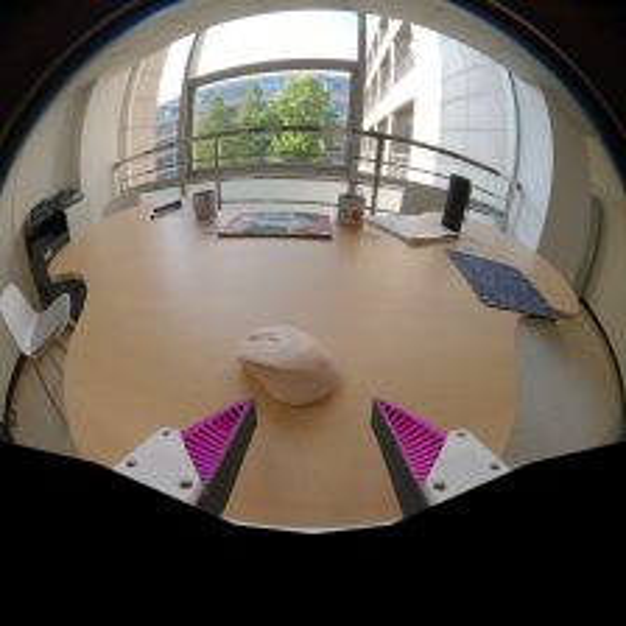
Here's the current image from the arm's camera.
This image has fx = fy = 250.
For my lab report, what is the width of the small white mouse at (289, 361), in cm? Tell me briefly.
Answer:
The breadth of the small white mouse at (289, 361) is about 6.4 centimetres.
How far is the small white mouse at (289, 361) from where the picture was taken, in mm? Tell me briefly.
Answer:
Looking through the camera, the small white mouse at (289, 361) is about 215 millimetres away.
